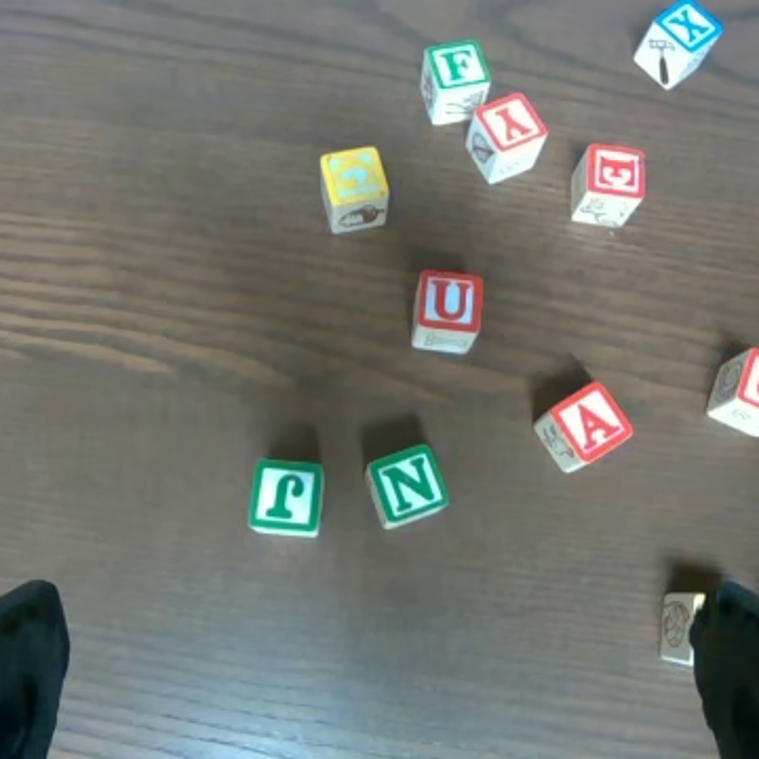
Prompt: If tape were laid horizontally from the left edge of the picture, which would it reach using less tape, the green-lettered cube @ [287, 485] or the red-faced cube @ [582, 429]?
Response: The green-lettered cube

Prompt: If the frame stays fixed, which way must the picture move to put the red-faced cube @ [582, 429] in the centre, left or right?
Response: Left

